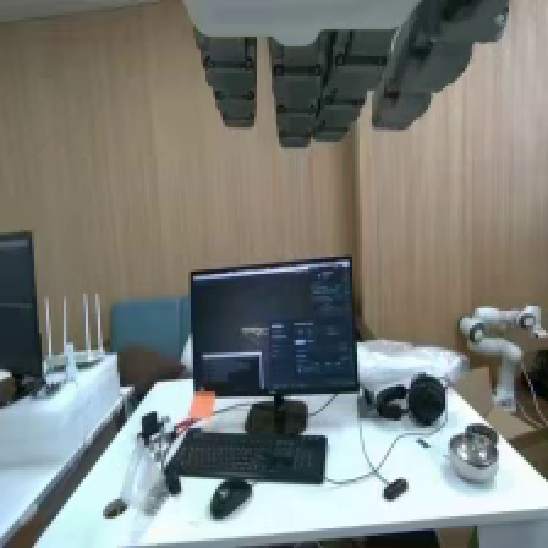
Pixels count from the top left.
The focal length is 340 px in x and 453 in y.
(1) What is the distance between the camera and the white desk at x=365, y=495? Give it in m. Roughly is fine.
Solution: In camera coordinates, the white desk at x=365, y=495 has a depth of 0.80 m.
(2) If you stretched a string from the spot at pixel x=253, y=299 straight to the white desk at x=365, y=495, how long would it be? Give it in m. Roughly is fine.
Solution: The distance from the spot at pixel x=253, y=299 to the white desk at x=365, y=495 is 0.54 m.
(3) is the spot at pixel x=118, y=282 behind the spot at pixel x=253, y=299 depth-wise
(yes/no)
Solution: Yes.
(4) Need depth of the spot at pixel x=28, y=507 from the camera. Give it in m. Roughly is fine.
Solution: The camera's distance to the spot at pixel x=28, y=507 comes out to 0.86 m.
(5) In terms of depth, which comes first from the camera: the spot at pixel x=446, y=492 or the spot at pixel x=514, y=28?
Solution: Comparing how far the spot at pixel x=446, y=492 and the spot at pixel x=514, y=28 are from the camera, the nearer is the spot at pixel x=446, y=492.
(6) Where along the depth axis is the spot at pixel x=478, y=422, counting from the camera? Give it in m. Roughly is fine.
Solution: The range from the camera to the spot at pixel x=478, y=422 is 1.01 m.
